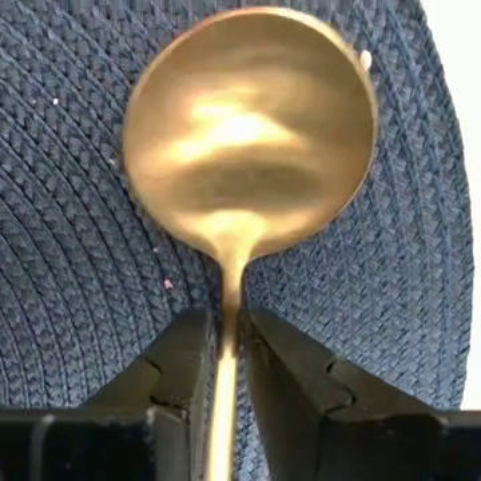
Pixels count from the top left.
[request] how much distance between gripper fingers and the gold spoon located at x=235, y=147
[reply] 4.2 cm
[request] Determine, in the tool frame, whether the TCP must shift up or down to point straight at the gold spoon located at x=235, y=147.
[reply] up
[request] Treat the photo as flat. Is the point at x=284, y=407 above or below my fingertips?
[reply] below
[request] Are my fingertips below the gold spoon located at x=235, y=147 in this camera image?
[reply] yes
